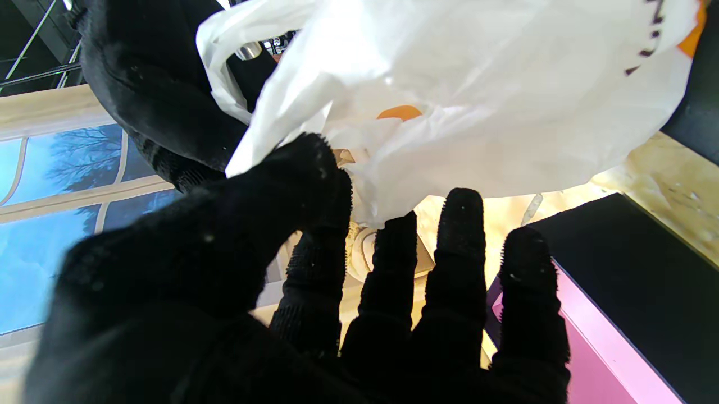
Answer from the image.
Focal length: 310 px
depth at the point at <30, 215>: 609 millimeters.
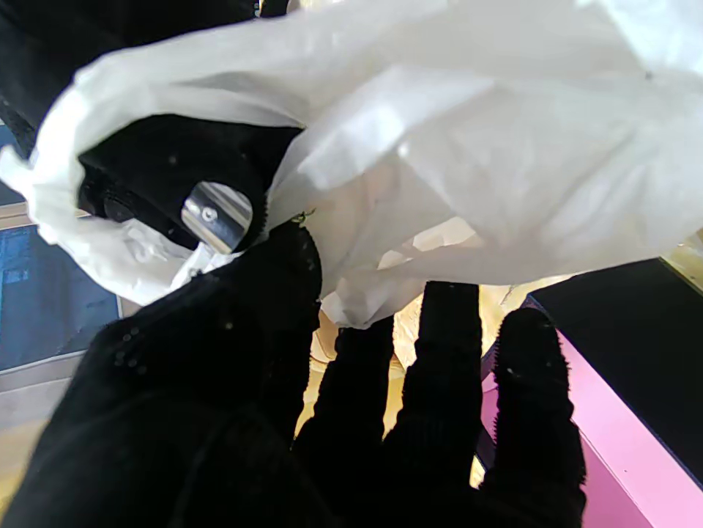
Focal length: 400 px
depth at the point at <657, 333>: 178 millimeters.
